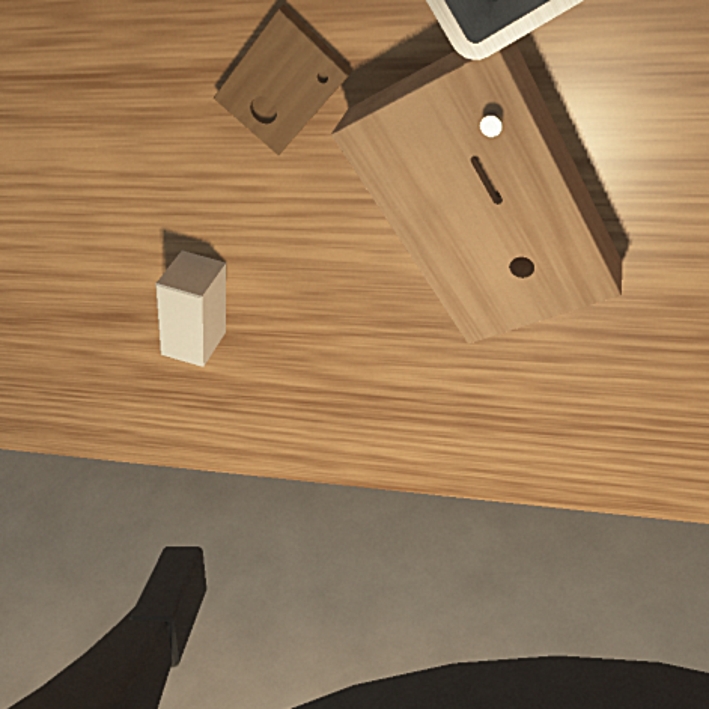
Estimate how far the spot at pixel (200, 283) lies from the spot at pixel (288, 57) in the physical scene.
0.173 metres
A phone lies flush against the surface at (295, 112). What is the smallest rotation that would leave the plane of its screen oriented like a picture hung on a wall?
90°
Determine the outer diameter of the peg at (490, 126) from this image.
0.011 metres
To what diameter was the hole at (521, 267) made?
0.015 metres
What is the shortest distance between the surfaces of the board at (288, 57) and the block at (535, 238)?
0.012 metres
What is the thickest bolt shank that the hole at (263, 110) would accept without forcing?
0.017 metres
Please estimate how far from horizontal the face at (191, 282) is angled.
90°
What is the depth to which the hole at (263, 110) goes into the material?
0.005 metres
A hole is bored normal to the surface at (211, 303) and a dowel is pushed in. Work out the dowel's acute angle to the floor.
0°
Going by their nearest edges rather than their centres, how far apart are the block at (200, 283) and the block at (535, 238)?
0.150 metres
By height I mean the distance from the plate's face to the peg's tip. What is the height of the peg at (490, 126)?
0.008 metres
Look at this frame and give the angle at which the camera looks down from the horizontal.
46°
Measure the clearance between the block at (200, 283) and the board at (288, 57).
0.108 metres
